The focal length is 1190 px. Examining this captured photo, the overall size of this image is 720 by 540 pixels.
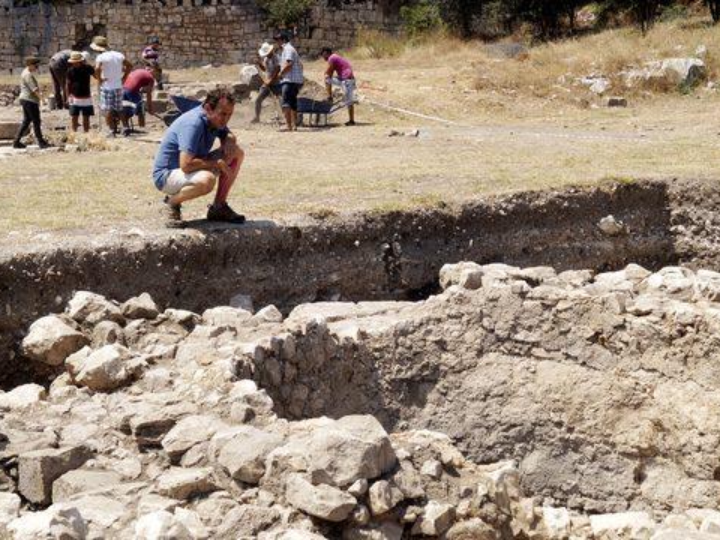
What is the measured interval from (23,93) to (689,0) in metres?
18.4

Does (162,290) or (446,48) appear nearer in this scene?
(162,290)

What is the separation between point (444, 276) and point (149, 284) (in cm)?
222

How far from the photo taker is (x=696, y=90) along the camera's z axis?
2111 centimetres

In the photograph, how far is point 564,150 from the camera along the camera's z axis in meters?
14.9

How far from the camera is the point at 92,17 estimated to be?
30.7m

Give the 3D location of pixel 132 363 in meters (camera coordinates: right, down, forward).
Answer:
(-1.27, 0.52, 6.67)

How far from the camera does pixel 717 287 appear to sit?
7995 mm

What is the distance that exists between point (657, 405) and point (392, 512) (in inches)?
121

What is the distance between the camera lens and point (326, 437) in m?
5.05

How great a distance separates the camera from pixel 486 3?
30.3m

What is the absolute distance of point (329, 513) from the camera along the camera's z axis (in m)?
4.86

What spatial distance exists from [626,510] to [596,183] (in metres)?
4.82

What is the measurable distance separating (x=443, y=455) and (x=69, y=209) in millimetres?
5534

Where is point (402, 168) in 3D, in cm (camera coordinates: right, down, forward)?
(47, -111, 1304)

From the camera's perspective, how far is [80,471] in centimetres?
530

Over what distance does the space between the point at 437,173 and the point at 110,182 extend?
11.1ft

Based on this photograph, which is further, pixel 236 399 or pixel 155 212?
pixel 155 212

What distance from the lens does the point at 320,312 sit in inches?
327

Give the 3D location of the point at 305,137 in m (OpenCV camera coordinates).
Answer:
(-0.80, -1.94, 17.33)

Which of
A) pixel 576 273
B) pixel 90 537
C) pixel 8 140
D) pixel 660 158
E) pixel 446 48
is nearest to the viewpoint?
pixel 90 537

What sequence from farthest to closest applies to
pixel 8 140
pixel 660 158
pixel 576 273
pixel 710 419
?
pixel 8 140, pixel 660 158, pixel 576 273, pixel 710 419

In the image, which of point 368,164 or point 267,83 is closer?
point 368,164
